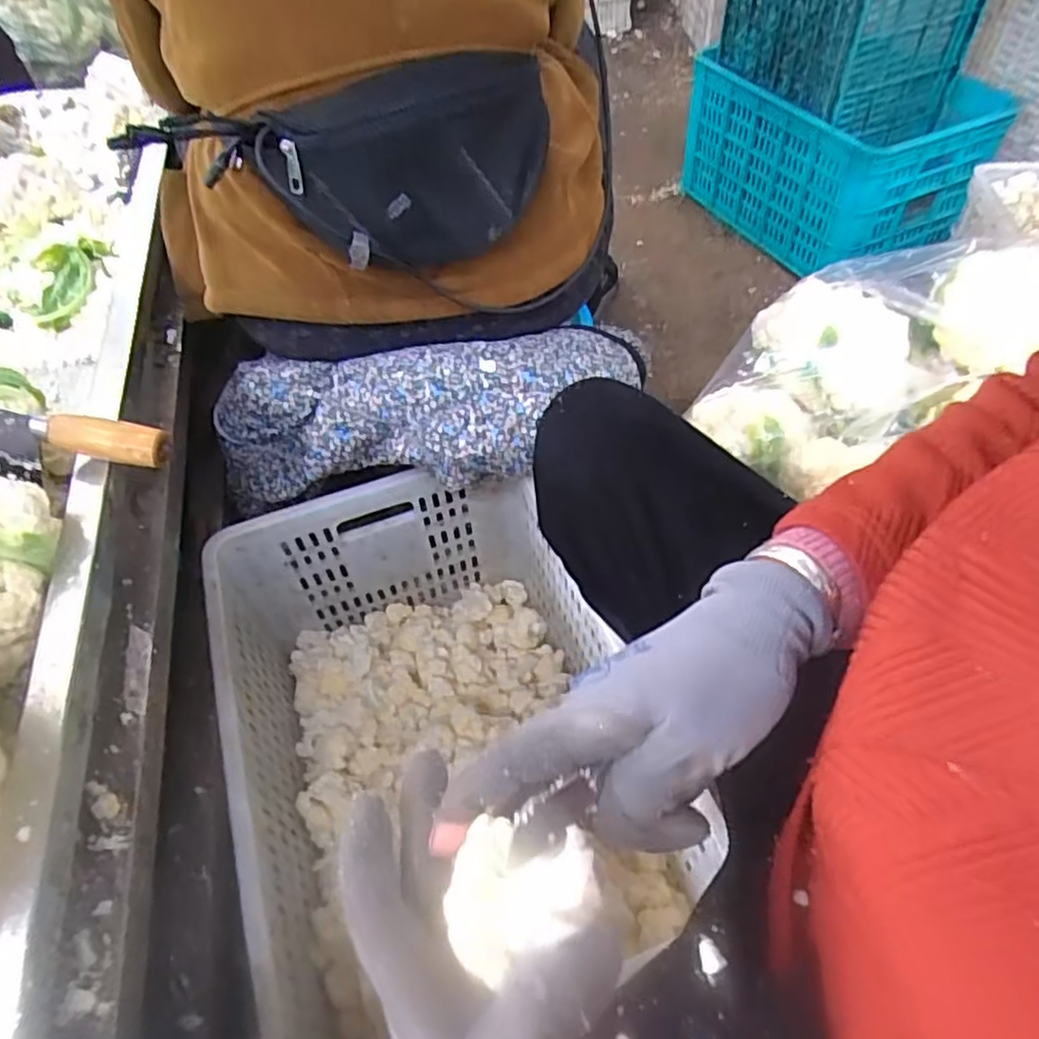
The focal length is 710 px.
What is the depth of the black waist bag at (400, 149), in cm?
59.1
